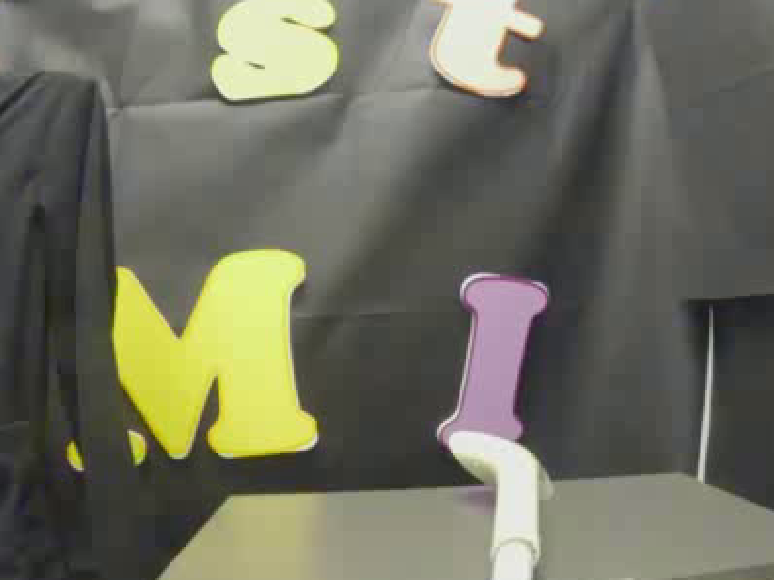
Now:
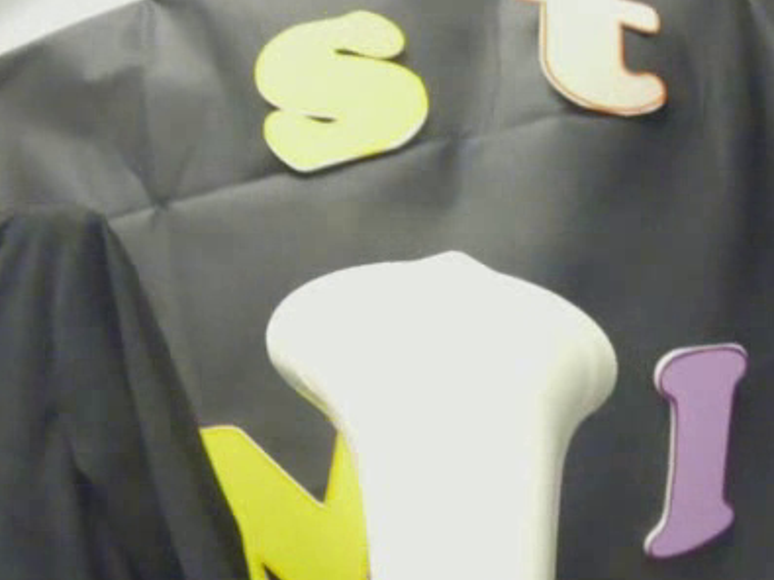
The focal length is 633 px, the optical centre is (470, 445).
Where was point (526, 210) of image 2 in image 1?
[387, 154]
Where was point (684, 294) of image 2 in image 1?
[504, 240]
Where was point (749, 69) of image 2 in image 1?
[611, 77]
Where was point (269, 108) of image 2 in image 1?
[220, 51]
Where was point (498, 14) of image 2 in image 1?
[414, 8]
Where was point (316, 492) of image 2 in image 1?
[177, 330]
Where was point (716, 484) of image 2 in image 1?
[508, 398]
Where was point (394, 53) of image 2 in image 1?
[324, 26]
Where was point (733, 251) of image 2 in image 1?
[549, 209]
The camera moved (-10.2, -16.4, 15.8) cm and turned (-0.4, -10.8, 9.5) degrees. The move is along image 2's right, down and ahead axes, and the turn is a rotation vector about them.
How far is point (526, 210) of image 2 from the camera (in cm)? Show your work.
Match in image 1: (387, 154)
Lens distortion: too large to triangulate
Depth by eye: about 63.4 cm
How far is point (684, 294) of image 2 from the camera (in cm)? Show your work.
Match in image 1: (504, 240)
Lens distortion: too large to triangulate
Depth by eye: about 66.5 cm
